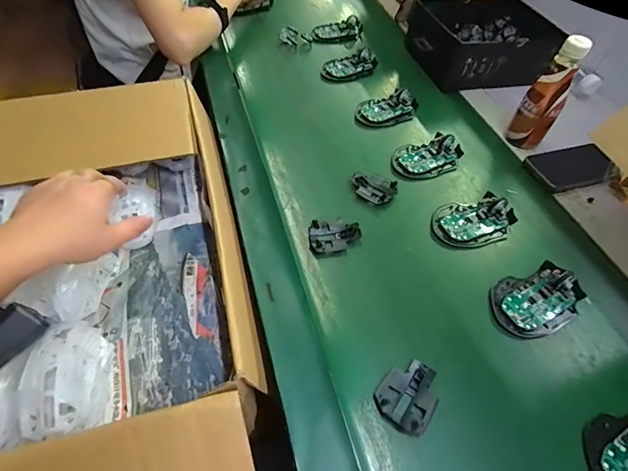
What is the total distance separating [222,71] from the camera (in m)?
0.712

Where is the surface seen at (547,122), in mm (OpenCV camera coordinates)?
(355, -172, 584)

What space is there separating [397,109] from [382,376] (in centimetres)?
45.9

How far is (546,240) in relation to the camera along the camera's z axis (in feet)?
1.864

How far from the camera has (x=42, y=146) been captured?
0.563 metres

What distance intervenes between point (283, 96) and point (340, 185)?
249mm

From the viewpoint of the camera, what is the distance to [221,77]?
2.302ft

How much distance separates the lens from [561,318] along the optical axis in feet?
1.431

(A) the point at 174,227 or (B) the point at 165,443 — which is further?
(A) the point at 174,227

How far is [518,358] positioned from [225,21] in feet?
2.417

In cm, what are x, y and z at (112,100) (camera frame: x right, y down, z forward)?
(-31.1, -20.9, 59.2)

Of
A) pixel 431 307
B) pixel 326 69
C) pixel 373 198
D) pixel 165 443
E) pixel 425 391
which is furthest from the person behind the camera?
pixel 326 69

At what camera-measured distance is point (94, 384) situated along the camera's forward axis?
37.9cm

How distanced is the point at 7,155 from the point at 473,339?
0.656m

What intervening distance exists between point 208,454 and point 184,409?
0.044 metres

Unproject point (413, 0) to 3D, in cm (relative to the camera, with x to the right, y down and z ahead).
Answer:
(20.8, -49.2, 80.4)

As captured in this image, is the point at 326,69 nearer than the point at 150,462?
No

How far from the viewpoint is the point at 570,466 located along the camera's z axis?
34.7 centimetres

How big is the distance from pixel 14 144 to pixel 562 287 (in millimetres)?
745

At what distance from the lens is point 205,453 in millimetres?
330

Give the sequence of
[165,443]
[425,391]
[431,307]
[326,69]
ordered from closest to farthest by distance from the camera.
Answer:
[165,443]
[425,391]
[431,307]
[326,69]

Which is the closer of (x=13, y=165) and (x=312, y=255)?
(x=312, y=255)

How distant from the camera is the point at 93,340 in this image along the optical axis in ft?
1.277
